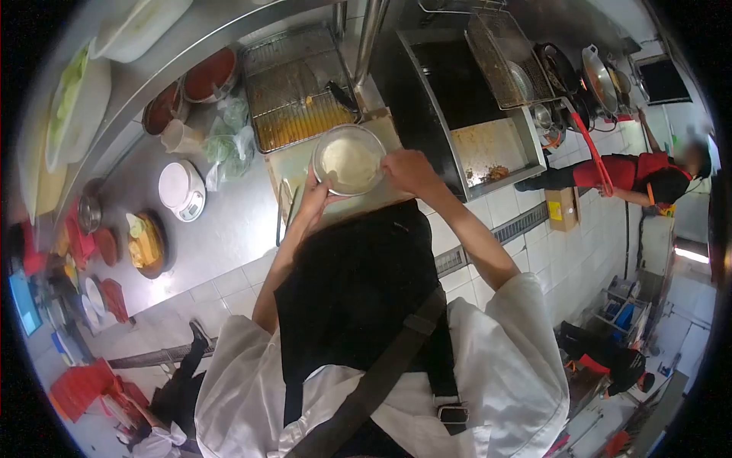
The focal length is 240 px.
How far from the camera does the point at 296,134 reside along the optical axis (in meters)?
0.586

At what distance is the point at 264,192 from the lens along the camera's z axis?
0.602 m

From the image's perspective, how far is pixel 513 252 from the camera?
65.47 inches

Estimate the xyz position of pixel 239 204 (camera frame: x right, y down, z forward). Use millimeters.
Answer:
(-367, -68, 599)

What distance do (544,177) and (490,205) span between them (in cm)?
63.8

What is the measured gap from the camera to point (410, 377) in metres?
0.190

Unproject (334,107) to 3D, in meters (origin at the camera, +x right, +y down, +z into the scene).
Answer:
(-0.093, -0.332, 0.582)

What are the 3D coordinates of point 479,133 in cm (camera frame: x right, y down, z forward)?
(38.9, -33.3, 71.2)

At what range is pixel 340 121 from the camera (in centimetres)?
58.7

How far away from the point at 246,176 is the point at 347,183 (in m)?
0.293

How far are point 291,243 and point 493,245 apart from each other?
39.8cm

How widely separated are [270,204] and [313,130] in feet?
0.765

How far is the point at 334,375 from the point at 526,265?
2010mm

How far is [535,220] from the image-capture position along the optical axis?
1652mm

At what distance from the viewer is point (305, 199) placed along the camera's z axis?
1.590 ft

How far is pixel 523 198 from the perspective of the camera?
5.201 feet

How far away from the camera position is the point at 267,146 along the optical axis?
57.7 centimetres
